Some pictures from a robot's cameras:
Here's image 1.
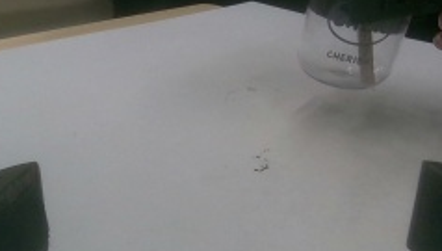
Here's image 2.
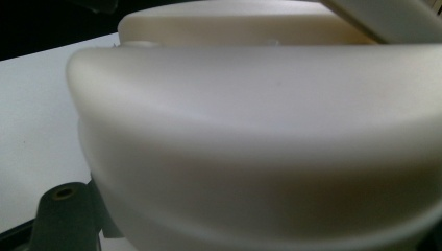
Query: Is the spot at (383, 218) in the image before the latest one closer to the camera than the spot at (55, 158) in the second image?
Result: no
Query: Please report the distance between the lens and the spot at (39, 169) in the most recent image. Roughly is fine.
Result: 0.17 m
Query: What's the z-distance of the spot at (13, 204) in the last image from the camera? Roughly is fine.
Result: 0.14 m
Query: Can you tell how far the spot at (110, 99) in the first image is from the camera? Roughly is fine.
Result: 0.33 m
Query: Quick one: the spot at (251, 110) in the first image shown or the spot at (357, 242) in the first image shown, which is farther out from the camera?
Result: the spot at (251, 110) in the first image shown
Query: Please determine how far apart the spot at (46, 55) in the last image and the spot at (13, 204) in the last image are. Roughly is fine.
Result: 0.28 m
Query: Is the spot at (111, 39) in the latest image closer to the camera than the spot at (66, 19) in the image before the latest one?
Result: yes
